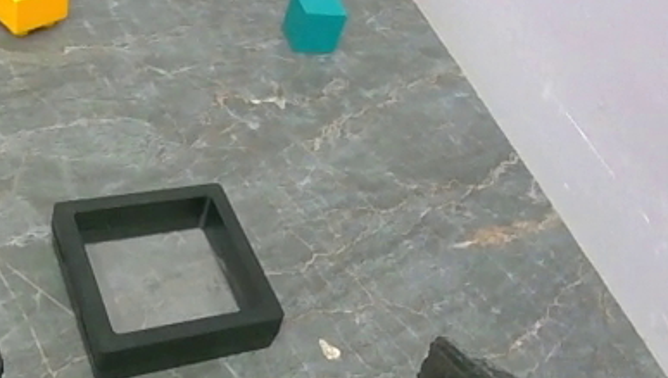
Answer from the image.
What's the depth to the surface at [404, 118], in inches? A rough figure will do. 16
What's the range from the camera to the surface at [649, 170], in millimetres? 398
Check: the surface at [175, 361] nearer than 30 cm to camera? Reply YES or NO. YES.
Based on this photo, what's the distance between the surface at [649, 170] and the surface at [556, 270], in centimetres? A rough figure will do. 8
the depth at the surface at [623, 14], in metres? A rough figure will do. 0.41
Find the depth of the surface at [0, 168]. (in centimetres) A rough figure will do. 30
